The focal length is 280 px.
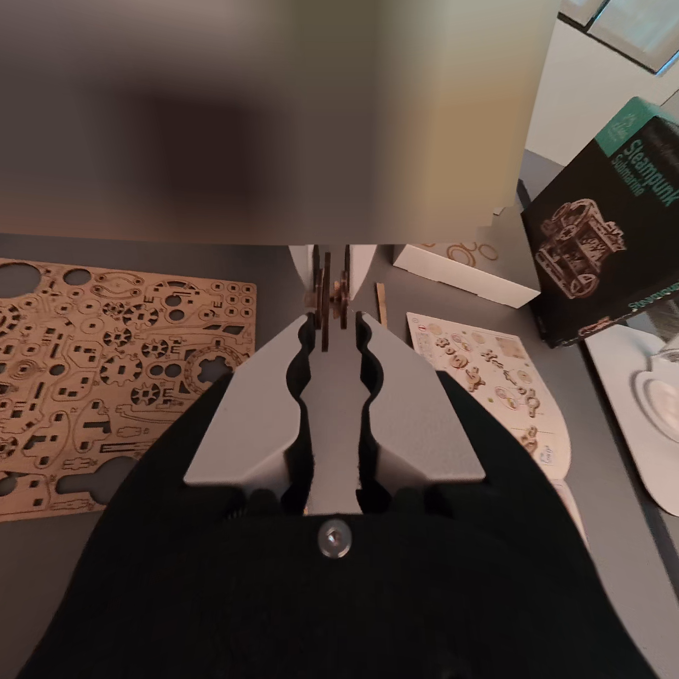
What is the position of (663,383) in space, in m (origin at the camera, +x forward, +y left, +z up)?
(0.341, -0.388, -0.053)

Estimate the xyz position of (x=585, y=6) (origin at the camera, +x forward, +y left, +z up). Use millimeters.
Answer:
(1885, -1625, 2203)

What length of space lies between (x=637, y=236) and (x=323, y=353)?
0.301 metres

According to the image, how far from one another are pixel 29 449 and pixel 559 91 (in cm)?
339.7

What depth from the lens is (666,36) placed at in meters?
1.973

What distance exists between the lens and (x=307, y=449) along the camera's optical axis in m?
0.079

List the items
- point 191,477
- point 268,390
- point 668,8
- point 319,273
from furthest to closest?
point 668,8
point 319,273
point 268,390
point 191,477

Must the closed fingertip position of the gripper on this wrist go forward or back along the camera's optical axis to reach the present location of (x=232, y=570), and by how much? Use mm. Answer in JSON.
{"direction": "back", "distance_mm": 107}

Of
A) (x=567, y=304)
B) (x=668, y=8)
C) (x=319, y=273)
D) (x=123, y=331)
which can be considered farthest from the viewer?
(x=668, y=8)

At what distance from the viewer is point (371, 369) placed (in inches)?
4.02

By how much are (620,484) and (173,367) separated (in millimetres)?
408

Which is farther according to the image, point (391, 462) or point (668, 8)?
point (668, 8)

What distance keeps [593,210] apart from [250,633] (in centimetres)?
42.0

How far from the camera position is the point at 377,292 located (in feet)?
0.952

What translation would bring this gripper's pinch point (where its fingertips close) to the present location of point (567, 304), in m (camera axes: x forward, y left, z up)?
(0.158, -0.250, 0.025)

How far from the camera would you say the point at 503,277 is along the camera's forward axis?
0.367 metres

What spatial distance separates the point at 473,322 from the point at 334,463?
218 mm

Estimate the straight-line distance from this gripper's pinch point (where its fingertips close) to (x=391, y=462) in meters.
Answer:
0.096

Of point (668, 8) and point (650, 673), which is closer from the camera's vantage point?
point (650, 673)

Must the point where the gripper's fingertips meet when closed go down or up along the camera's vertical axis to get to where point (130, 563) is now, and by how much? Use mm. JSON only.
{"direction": "down", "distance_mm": 53}

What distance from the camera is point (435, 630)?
0.133 ft

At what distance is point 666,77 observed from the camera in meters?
2.108

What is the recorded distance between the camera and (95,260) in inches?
8.75

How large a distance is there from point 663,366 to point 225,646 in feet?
1.777

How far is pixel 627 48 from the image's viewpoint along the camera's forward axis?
2034 millimetres

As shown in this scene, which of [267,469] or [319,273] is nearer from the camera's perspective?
[267,469]

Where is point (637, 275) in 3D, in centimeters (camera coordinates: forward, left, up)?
(25.2, -26.3, 5.6)
